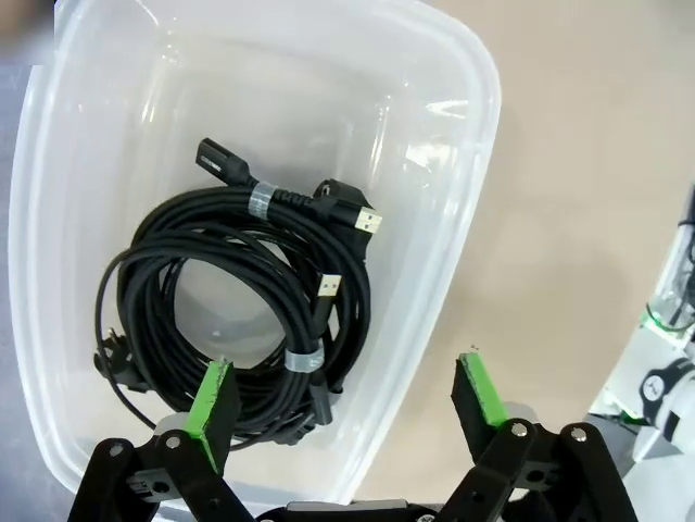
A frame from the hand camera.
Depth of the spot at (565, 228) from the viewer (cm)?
The depth is 30.9 centimetres.
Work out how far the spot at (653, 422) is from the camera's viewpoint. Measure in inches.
Depth: 17.2 inches.
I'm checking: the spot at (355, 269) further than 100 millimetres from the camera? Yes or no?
Yes
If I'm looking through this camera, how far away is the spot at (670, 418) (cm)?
40.8 centimetres or so.
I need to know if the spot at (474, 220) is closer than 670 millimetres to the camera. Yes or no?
Yes
